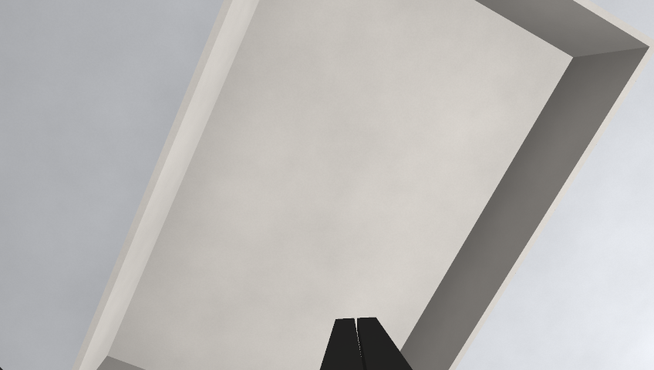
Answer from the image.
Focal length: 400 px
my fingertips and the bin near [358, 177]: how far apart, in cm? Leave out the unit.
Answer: 10.6
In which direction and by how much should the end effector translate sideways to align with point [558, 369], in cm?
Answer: right by 15.2
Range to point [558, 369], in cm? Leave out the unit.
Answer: 27.4
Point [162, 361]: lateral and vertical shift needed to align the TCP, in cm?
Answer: left by 11.3 and down by 8.2
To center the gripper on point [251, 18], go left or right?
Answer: left
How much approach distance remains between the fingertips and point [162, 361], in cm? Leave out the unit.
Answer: 9.9
